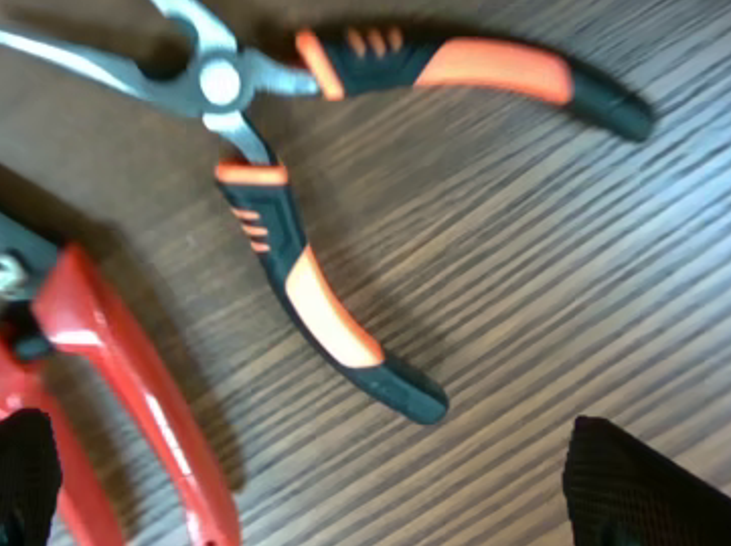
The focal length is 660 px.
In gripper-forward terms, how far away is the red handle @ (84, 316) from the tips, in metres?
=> The red handle @ (84, 316) lies ahead of the gripper tips, along the gripper axis, by 0.068 m.
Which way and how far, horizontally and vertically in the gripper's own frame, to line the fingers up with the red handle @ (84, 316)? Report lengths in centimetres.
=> To line the gripper up with the red handle @ (84, 316) in its own frame, it should move 5.8 cm left and 2.4 cm down.
